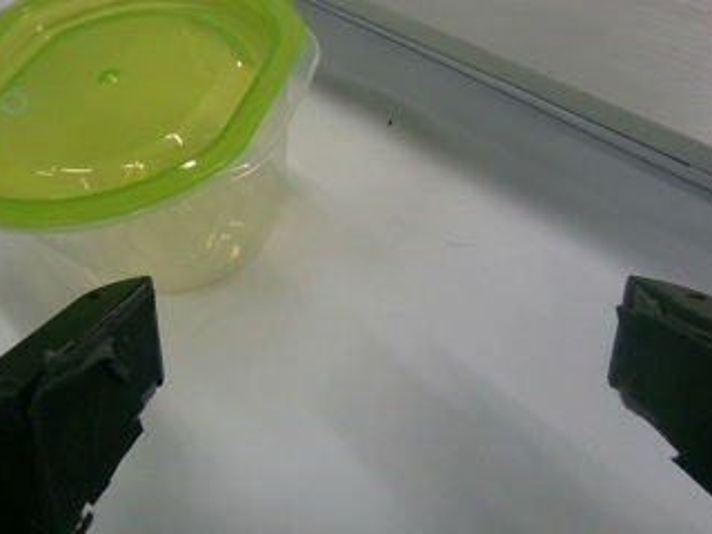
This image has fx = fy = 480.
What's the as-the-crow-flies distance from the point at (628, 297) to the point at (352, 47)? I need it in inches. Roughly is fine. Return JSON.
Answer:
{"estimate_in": 7}
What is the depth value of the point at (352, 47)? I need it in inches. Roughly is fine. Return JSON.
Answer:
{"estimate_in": 9}
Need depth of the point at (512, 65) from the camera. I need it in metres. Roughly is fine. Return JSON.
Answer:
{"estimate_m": 0.18}
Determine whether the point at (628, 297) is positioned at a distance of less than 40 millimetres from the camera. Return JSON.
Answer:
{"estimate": false}
